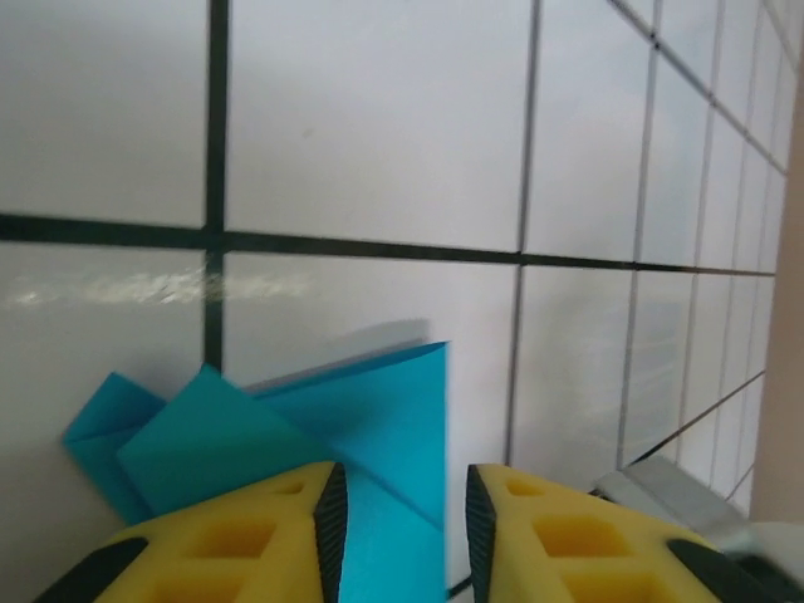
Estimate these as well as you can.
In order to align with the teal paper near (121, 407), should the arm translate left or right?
left

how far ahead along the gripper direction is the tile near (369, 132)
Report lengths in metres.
0.046 m

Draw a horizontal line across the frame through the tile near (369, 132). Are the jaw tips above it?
no

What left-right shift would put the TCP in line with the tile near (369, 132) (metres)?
left 0.008 m

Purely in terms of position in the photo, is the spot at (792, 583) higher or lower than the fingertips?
lower

